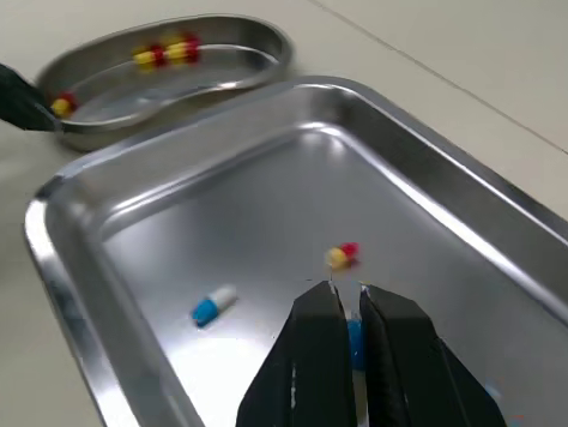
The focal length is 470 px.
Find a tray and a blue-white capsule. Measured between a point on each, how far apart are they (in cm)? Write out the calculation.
Tray: pixel (122, 96), depth ≈ 33.3 cm
Blue-white capsule: pixel (221, 298), depth ≈ 22.1 cm
Difference in the image plane ≈ 16.4 cm
Depth difference = 33.3 - 22.1 = 11.2 cm
Straight-line distance = √(difference in the image plane² + depth difference²) = √(16.4² + 11.2²) = 19.9 cm
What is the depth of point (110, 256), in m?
0.24
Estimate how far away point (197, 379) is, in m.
0.20
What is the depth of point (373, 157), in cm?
28.4
